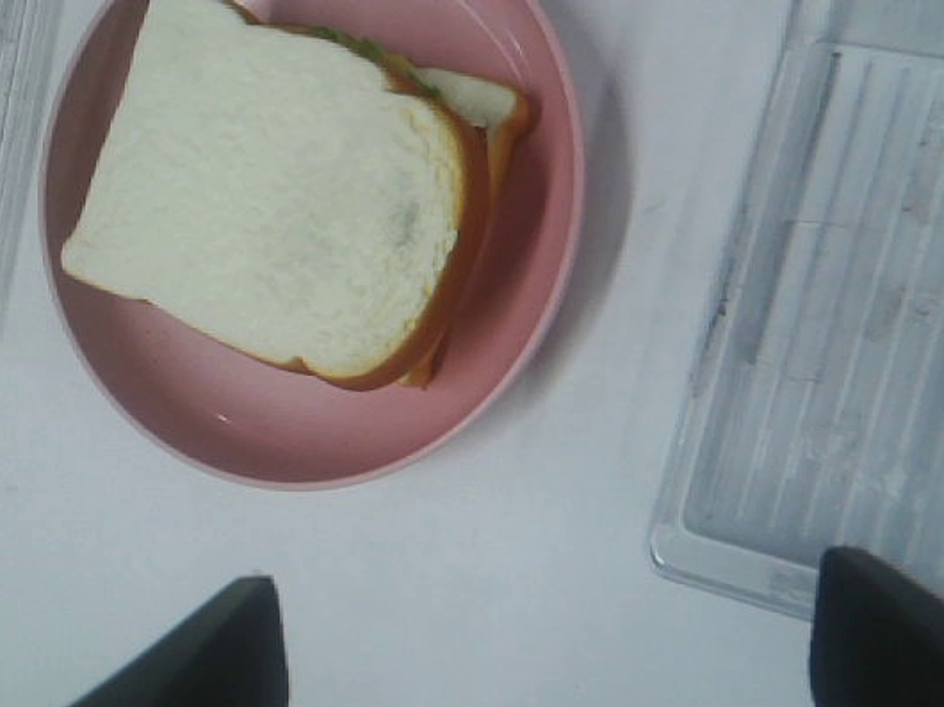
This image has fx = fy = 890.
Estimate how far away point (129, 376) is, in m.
0.333
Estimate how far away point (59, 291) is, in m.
0.327
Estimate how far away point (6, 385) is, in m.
0.373
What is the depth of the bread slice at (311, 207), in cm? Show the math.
True size ≈ 12.7 cm
Endpoints: (109, 131), (469, 267)
Size in pixels = sqrt((469 - 109)^2 + (267 - 131)^2) = 385 px
Depth = focal length * true size / size in pixels = 890 * 12.7 / 385 = 29.4 cm
